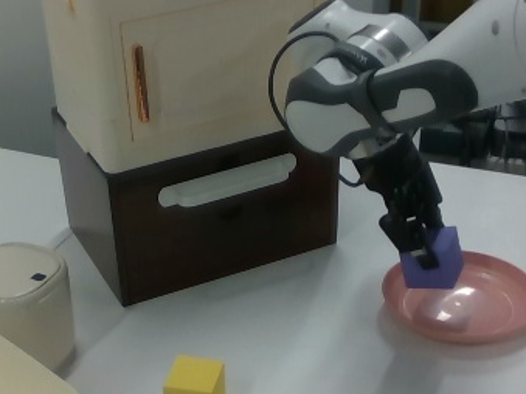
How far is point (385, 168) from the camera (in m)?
1.143
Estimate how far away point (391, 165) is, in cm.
114.0
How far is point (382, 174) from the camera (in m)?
1.149
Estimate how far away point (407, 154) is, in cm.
114.3
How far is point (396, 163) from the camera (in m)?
1.140
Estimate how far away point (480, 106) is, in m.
0.854
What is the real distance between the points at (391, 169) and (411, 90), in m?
0.277
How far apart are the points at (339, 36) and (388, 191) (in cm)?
21.0
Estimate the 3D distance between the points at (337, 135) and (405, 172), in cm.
19.5
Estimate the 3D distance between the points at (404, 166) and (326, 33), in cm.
19.4
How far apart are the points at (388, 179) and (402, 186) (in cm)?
2.9
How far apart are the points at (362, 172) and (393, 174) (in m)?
0.040
